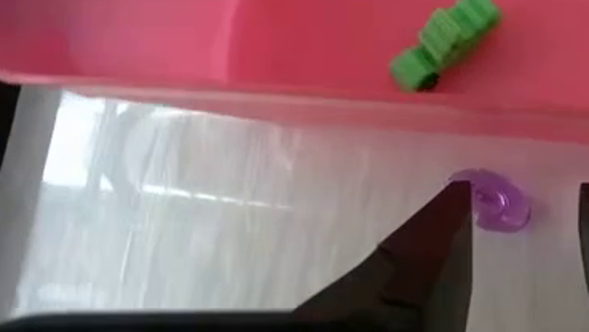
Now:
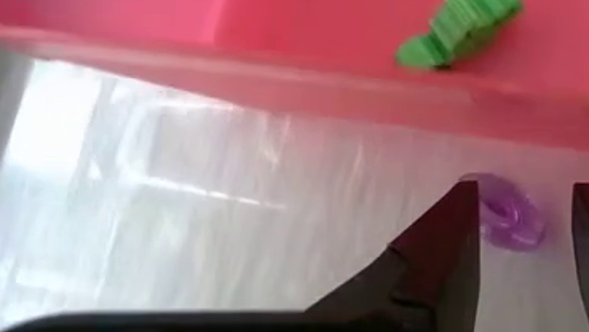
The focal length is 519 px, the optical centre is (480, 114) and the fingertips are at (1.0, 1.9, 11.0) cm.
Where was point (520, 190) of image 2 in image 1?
[509, 181]
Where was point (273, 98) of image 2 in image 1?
[284, 115]
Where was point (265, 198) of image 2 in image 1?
[284, 201]
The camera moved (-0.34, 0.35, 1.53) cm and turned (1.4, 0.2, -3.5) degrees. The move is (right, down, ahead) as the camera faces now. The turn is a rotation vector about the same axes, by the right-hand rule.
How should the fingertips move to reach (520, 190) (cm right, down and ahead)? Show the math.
Match in image 1: (509, 181)
Lens distortion: small
Without the rotation = (509, 181) rotated by (-1.4, -0.2, 3.5) degrees = (503, 196)
Disparity in x = 503 - 520 = -17 px
Pixels from centre = 503 - 480 = 23 px
Depth = (focal length * move right - pixels from centre * move ahead) / disparity = (519 * (-0.34) - 23 * 1.53) / (-17) = (-176.46 - 35.19) / (-17) = -211.65 / (-17) = 12.5 cm
Right of the camera = (x - centre x) * depth / focal length = (520 - 480) * 12.5 / 519 = 1.0 cm
Down from the camera = (y - centre y) * depth / focal length = (190 - 114) * 12.5 / 519 = 1.8 cm
Offset = (right, down, depth) - fingertips = (1.0, 1.8, 12.5) - (1.0, 1.9, 11.0) = (0.0, -0.1, 1.5) cm
If I closed now, would that point be between the fingertips? maybe
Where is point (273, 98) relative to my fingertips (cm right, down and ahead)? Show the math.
Match in image 1: (284, 115)
Lens distortion: small
Without the rotation = (284, 115) rotated by (-1.4, -0.2, 3.5) degrees = (282, 116)
Disparity in y = 116 - 98 = 18 px
Pixels from centre = 116 - 114 = 2 px
Depth = (focal length * move down - pixels from centre * move ahead) / disparity = (519 * 0.35 - 2 * 1.53) / 18 = (181.65 - 3.06) / 18 = 178.59 / 18 = 9.9 cm
Right of the camera = (x - centre x) * depth / focal length = (273 - 480) * 9.9 / 519 = -3.9 cm
Down from the camera = (y - centre y) * depth / focal length = (98 - 114) * 9.9 / 519 = -0.3 cm
Offset = (right, down, depth) - fingertips = (-3.9, -0.3, 9.9) - (1.0, 1.9, 11.0) = (-4.9, -2.2, -1.1) cm
If I closed now, would that point be between the fingertips? no
